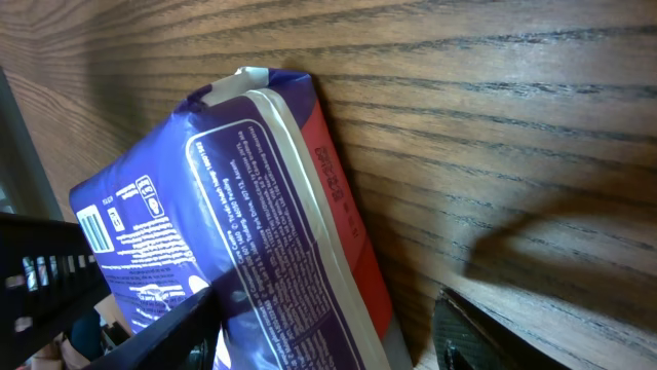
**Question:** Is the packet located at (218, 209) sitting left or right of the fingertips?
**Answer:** Easy: left.

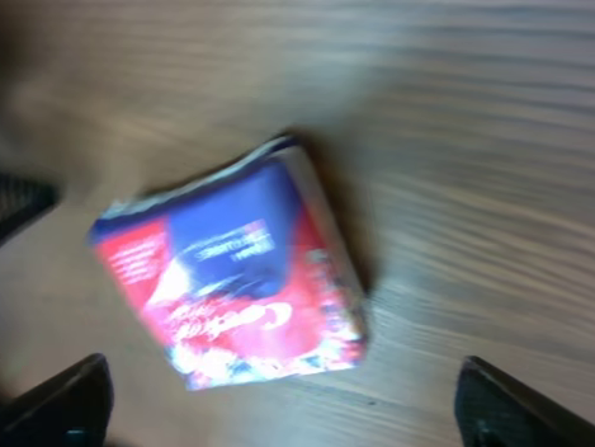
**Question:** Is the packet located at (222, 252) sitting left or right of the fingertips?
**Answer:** Easy: left.

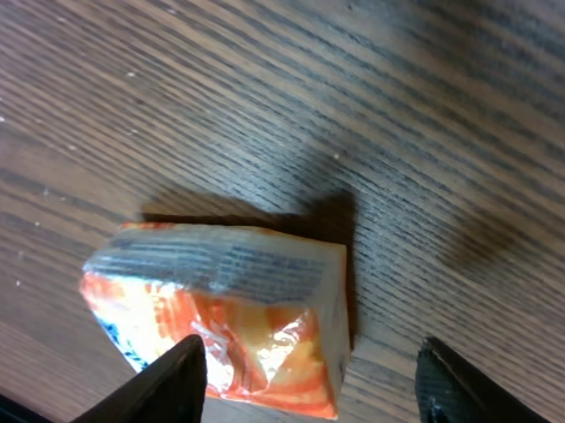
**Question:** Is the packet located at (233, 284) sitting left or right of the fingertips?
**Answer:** Easy: left.

